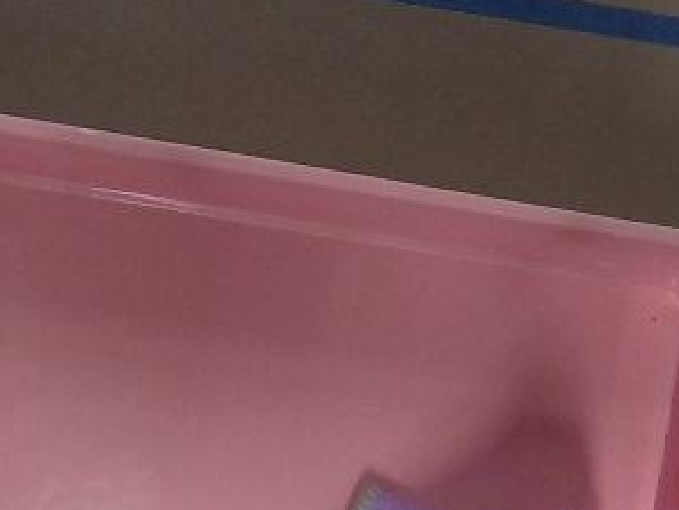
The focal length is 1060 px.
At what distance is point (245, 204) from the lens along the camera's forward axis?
0.34 metres

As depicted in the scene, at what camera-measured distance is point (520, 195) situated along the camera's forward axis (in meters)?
0.37

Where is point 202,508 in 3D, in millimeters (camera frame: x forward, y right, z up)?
(349, -46, -85)

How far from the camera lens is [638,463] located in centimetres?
37.3

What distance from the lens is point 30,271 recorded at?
1.116ft

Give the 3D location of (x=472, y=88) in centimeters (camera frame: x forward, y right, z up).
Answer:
(36.6, 4.5, 5.7)

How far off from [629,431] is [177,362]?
158 millimetres

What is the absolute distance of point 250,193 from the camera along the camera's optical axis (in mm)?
301

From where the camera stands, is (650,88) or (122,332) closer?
(122,332)

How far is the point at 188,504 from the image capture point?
0.35 meters

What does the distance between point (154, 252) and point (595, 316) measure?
0.498 feet

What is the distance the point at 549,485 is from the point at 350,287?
3.83 inches

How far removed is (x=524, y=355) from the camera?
366 millimetres

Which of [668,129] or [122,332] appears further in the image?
[668,129]

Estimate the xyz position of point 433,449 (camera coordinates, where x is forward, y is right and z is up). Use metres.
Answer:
(0.361, 0.032, -0.066)

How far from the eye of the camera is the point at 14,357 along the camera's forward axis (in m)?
0.34

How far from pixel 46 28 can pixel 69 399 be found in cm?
12.3

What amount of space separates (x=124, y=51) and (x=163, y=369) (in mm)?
106

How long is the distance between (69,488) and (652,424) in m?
0.20

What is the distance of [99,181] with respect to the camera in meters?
0.33
